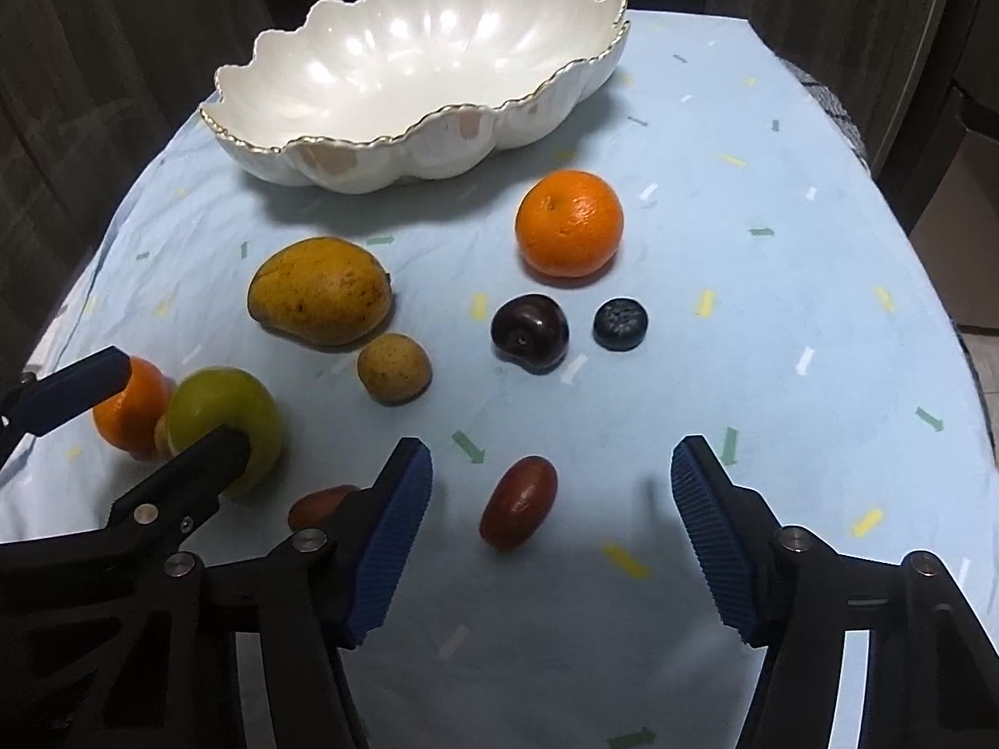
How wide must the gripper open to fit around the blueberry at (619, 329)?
2.1 cm
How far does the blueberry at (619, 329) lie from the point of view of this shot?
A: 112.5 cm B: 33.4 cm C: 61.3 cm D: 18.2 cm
D
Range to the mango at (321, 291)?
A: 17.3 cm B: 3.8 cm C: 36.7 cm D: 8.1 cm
A
